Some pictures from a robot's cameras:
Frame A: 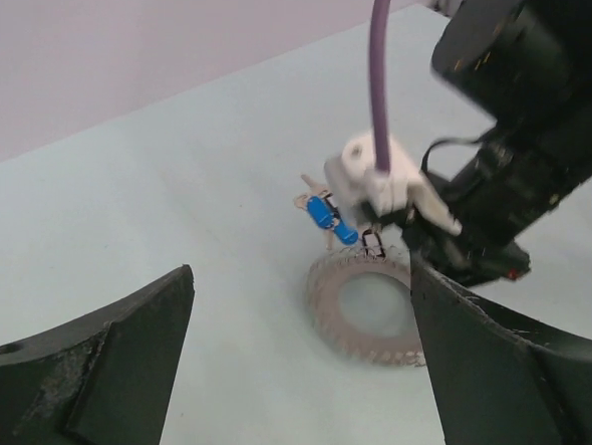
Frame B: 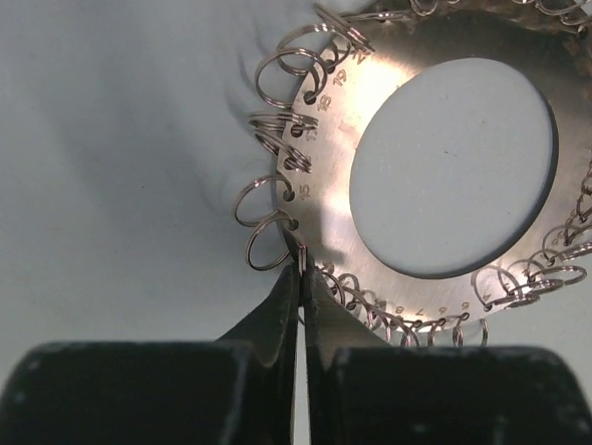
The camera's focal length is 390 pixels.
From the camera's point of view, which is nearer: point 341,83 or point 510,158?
point 341,83
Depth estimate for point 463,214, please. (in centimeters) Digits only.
15.8
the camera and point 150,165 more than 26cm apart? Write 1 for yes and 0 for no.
0
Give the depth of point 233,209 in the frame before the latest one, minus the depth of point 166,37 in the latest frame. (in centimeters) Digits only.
39.8
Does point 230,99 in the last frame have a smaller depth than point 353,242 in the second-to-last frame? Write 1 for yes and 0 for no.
1
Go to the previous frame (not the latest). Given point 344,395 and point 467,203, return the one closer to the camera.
point 467,203
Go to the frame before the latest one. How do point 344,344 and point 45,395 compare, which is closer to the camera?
point 45,395
